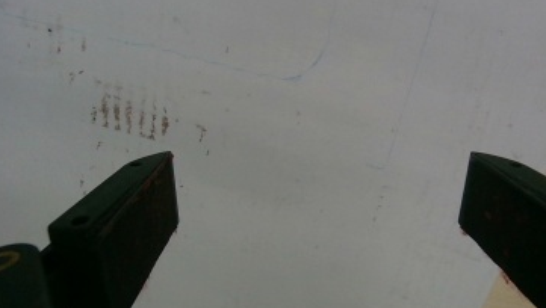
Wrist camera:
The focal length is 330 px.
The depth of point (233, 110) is 11 inches.
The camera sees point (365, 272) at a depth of 12 inches.
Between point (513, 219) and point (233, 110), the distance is 9 inches.
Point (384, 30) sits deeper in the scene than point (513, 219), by 7 inches.
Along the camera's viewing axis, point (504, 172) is 3 inches out.
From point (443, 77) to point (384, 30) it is 2 inches.
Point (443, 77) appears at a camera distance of 10 inches.
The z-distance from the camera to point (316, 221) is 12 inches.
